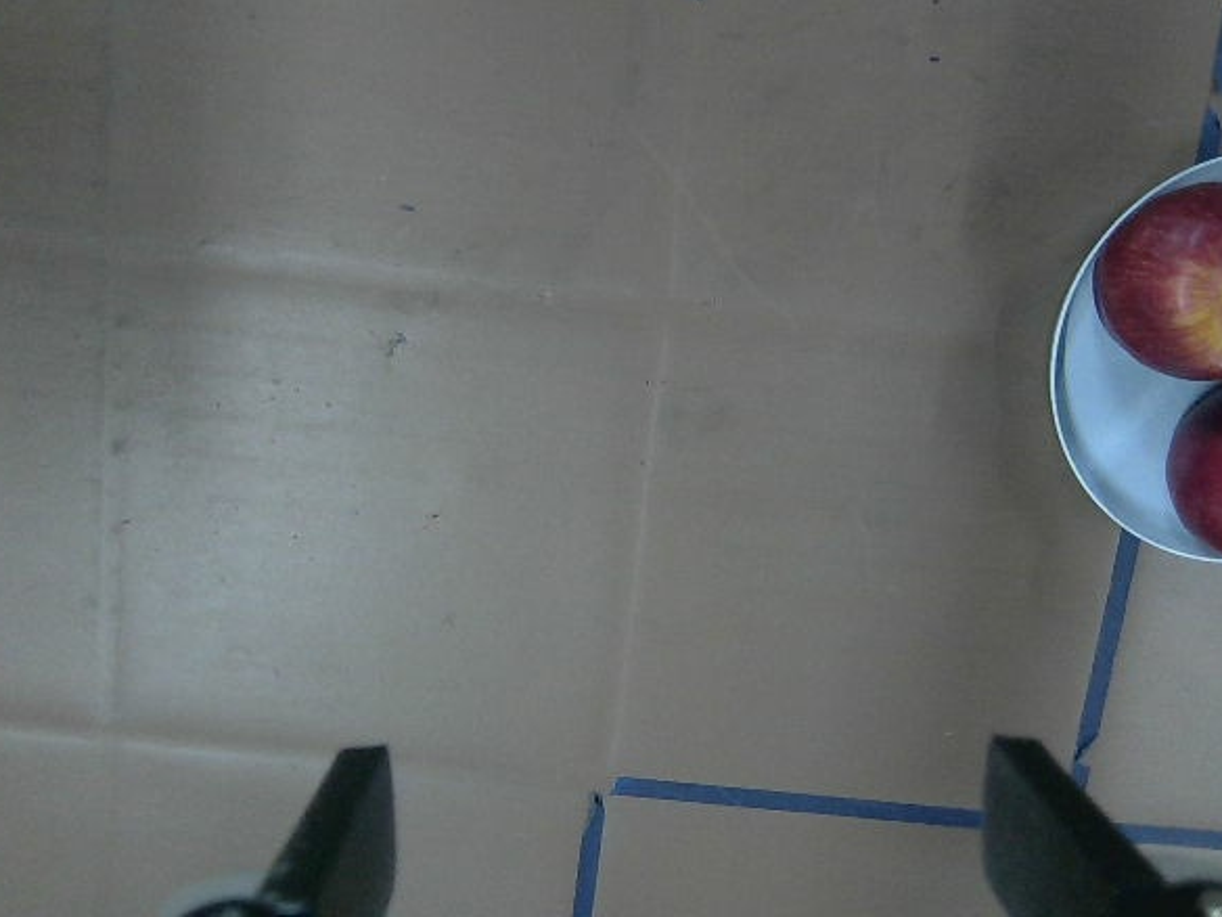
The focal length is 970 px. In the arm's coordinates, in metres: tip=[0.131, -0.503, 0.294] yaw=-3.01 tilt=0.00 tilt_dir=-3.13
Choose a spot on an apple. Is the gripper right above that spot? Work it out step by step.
Apple: at (1185, 273)
Going straight down, the gripper lands at: (636, 468)
Gap right in the image: about 0.212 m
Gap up in the image: about 0.082 m
Image right, in the arm's axes = (cos(yaw), sin(yaw)) = (cos(-3.01), sin(-3.01)) = (-0.991, -0.131)
Image up, in the arm's axes = (-sin(yaw), cos(yaw)) = (0.131, -0.991)
Move = gap right * image right + gap up * image up = 0.212 * (-0.991, -0.131) + 0.082 * (0.131, -0.991) = (-0.199, -0.109) m
Goal = tip + move = (0.131, -0.503) + (-0.199, -0.109) = (-0.068, -0.612) m
Distance to move = sqrt((-0.199)^2 + (-0.109)^2) = 0.227 m
Lined up (within 0.02 m)? 0.227 >= 0.02, so no
